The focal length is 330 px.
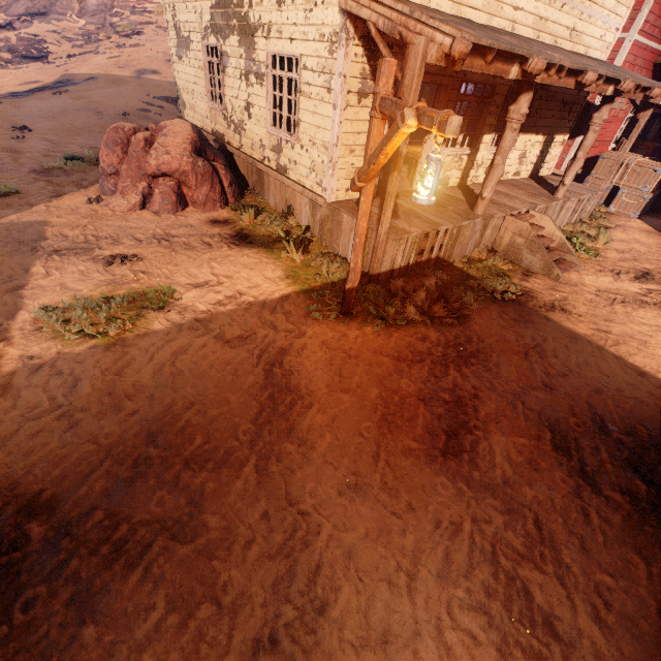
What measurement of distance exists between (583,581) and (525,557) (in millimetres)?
477

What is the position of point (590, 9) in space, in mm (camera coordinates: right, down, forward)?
(6644, -8202, 8453)

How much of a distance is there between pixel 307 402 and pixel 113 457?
2.09 metres

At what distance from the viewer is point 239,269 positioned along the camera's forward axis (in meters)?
6.44

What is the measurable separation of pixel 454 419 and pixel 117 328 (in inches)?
188

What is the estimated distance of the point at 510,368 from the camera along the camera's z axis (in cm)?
505

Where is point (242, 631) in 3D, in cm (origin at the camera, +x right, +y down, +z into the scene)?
(-65, 220, 242)

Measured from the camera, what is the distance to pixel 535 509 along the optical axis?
3.38 metres

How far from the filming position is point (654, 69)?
12609mm

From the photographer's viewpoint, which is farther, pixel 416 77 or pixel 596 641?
pixel 416 77

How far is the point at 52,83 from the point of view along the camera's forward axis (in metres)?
17.0

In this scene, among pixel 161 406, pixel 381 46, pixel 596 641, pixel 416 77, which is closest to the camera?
pixel 596 641

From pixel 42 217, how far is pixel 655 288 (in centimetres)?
1411

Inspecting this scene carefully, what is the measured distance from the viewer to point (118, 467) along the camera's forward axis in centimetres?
325

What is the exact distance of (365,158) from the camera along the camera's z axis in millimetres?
4176

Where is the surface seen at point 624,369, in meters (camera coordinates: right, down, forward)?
(4.74, 0.63, 5.34)

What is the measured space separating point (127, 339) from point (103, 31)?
2871 cm

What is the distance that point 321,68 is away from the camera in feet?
19.8

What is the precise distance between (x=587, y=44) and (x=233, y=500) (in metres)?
13.9

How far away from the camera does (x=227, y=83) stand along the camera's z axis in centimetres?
905

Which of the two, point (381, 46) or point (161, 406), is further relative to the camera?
point (381, 46)

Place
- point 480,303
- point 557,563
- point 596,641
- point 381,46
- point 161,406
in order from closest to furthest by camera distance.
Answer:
point 596,641 < point 557,563 < point 161,406 < point 381,46 < point 480,303

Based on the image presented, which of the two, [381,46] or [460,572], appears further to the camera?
[381,46]
